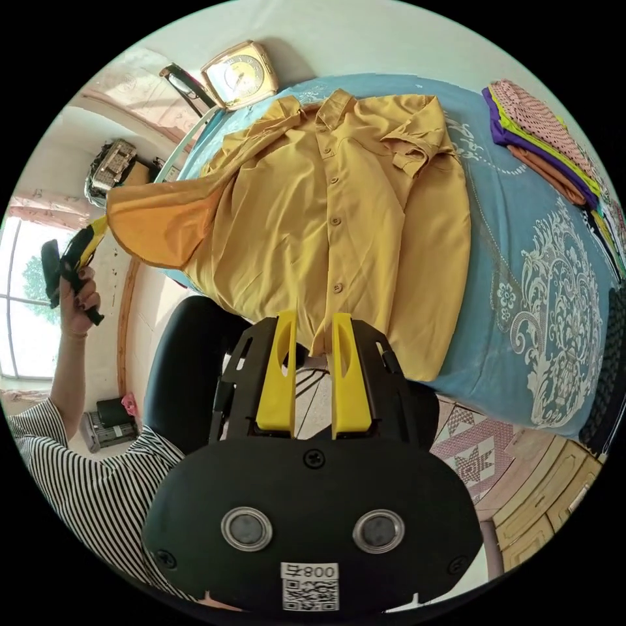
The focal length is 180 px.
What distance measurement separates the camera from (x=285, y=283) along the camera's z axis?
264mm

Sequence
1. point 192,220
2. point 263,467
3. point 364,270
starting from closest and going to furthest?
point 263,467 → point 364,270 → point 192,220

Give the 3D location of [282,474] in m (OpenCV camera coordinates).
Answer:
(-0.008, 0.044, 0.040)

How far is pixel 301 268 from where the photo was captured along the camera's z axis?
25.5cm

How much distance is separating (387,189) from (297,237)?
150mm

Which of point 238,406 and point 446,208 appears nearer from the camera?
point 238,406

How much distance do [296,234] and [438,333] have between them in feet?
0.80

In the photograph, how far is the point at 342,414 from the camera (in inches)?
2.46

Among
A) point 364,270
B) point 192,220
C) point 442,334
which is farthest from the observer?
point 192,220

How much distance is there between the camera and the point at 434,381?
7.42 inches

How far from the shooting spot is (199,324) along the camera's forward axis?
1.093 feet

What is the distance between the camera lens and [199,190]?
0.30 meters

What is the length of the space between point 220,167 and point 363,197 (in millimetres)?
417

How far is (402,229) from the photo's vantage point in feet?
0.63

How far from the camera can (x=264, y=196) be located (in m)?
0.30

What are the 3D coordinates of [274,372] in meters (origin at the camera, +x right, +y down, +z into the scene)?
(-0.016, 0.024, 0.076)

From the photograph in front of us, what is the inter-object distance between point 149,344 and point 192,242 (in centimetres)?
181.7

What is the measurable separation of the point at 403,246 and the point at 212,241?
361mm

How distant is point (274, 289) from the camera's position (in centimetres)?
27.1

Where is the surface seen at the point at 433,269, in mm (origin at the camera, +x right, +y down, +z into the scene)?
(148, -58, 190)

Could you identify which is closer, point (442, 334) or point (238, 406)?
point (238, 406)

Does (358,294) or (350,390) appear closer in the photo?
(350,390)

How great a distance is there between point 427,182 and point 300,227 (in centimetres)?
21.6
